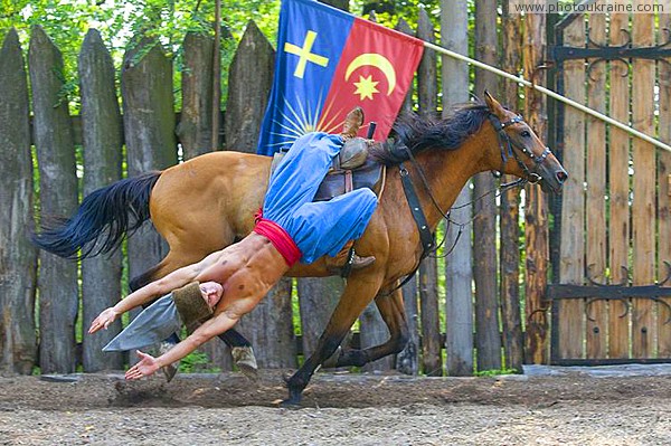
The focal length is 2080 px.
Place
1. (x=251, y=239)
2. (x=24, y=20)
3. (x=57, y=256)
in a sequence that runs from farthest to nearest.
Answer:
(x=24, y=20) > (x=57, y=256) > (x=251, y=239)

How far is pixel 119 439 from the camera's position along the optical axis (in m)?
10.1

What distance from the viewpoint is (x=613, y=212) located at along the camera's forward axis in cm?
1523

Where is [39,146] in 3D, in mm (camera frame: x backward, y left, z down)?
(-15273, 2170, -558)

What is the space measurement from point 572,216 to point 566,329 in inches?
32.9

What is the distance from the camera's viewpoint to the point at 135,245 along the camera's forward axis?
15.3m

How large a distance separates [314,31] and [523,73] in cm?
159

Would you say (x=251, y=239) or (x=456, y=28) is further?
(x=456, y=28)

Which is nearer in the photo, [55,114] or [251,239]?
[251,239]

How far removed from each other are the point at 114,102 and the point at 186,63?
60cm

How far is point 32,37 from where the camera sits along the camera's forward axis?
15.4 metres

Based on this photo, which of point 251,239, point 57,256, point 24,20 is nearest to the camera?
point 251,239

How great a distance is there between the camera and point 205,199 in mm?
13539

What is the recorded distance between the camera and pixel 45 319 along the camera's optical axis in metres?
15.4

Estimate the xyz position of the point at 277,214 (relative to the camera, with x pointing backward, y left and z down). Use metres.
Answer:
(-12.04, 0.33, -0.05)

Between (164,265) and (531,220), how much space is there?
311 centimetres

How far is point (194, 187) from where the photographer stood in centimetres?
1353

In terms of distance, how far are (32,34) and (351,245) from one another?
12.7 feet

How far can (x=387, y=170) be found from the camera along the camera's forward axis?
1345cm

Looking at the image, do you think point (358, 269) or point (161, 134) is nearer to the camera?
point (358, 269)

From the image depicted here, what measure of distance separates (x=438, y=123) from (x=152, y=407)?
8.70 ft

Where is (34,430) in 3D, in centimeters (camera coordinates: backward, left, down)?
(-1037, 150, 104)

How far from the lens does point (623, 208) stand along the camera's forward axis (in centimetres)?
1520
